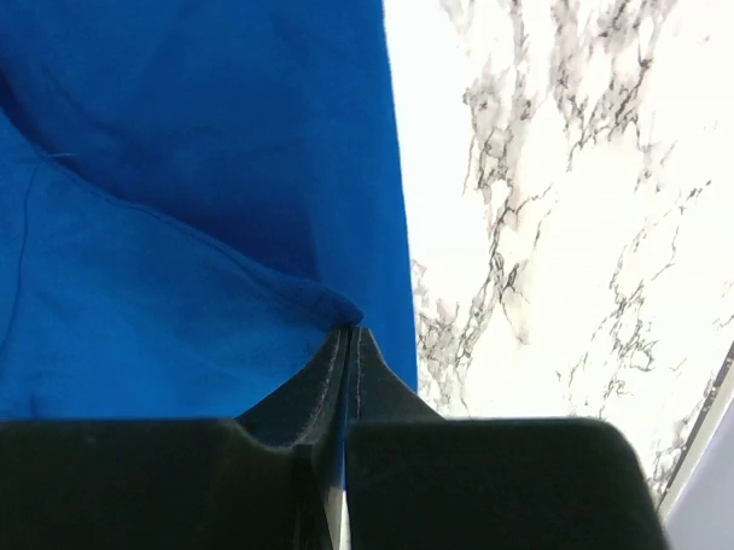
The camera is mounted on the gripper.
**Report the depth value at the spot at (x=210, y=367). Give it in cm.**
Around 20.2 cm

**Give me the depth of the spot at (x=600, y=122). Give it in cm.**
Around 22.0 cm

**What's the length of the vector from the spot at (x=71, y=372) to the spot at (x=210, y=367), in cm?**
Around 5.6 cm

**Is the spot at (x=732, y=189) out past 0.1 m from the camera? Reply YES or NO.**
YES

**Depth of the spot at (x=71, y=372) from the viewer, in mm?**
Around 194 mm

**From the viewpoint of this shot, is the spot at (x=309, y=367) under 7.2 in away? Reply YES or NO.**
YES

